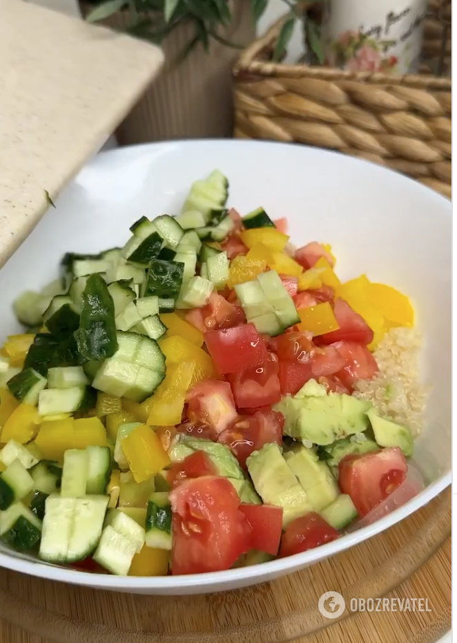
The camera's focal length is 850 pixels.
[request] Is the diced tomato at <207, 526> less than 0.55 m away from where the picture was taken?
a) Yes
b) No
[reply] a
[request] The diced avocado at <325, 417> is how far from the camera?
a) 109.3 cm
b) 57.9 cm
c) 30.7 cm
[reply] c
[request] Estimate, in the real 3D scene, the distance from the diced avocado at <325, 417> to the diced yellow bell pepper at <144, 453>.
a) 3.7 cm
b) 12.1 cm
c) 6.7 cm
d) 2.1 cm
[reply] c
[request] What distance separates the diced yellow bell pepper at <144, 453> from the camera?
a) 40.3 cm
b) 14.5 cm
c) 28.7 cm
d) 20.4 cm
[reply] c
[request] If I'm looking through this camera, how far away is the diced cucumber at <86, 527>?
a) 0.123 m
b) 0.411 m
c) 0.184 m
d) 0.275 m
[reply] d
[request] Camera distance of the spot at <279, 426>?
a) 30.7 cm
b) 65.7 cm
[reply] a
